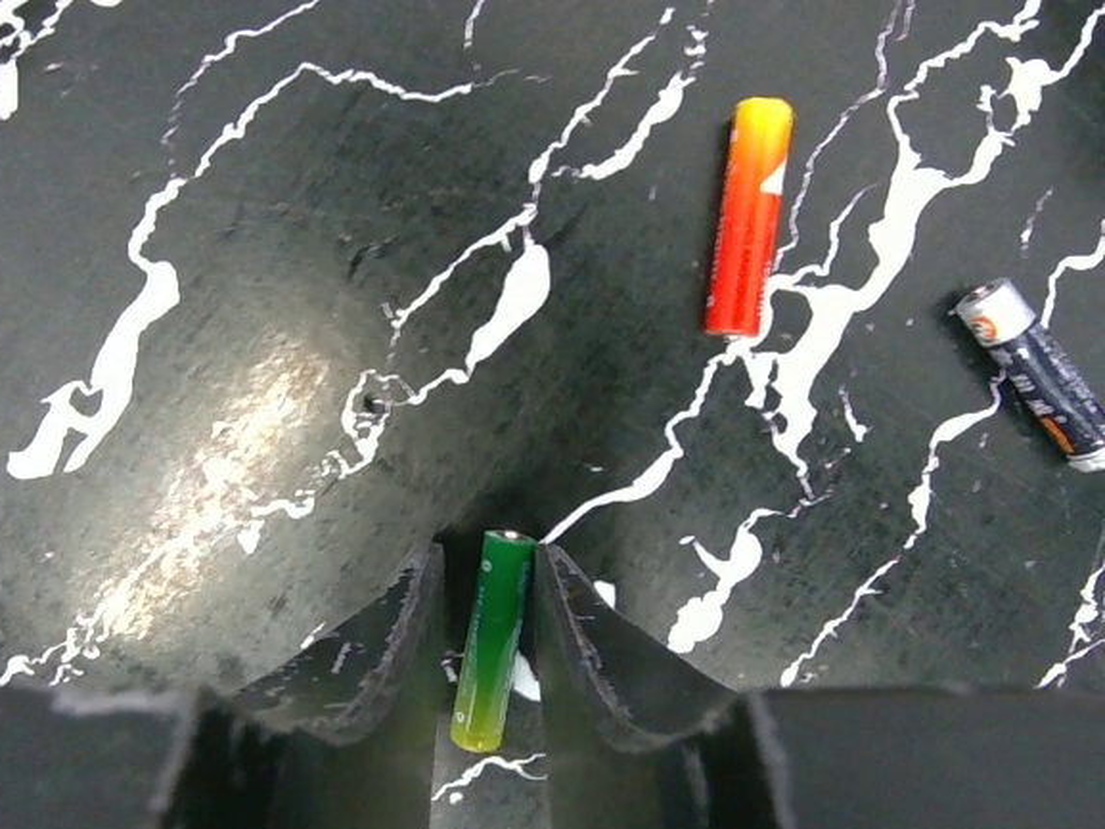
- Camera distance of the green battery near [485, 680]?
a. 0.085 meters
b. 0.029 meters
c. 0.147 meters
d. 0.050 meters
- c. 0.147 meters
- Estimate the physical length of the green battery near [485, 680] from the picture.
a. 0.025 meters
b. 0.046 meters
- b. 0.046 meters
